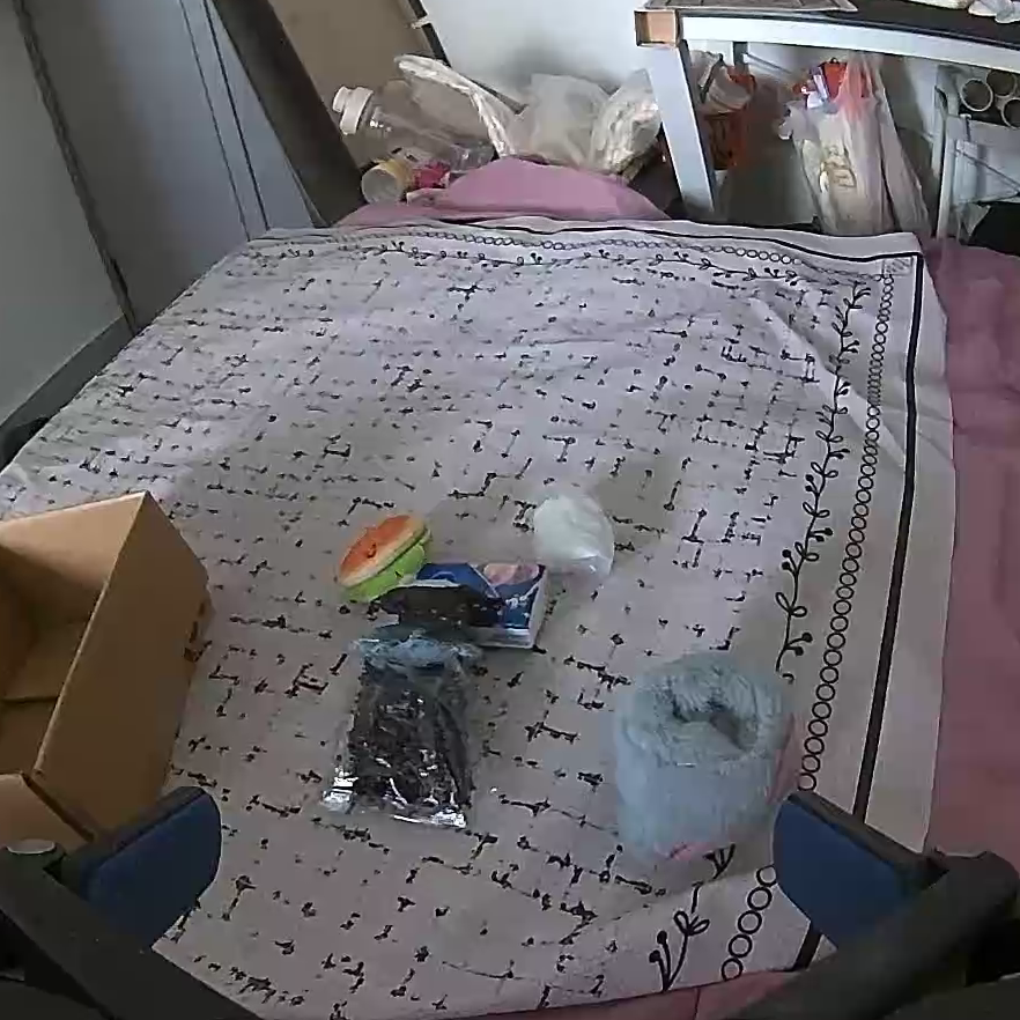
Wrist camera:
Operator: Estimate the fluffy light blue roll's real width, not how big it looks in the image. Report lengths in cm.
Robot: 6.9 cm
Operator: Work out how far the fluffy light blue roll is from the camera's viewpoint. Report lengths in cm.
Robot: 33.3 cm
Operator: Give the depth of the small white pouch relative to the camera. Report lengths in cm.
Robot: 46.3 cm
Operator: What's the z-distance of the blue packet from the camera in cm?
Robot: 41.7 cm
